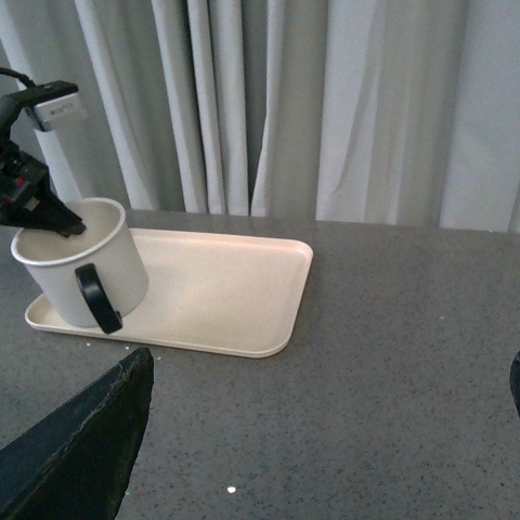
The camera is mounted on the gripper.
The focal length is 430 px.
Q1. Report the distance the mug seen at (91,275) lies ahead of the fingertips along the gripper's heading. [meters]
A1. 0.243m.

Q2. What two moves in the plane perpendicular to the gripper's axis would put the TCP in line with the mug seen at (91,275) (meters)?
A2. 0.188m left, 0.126m down.

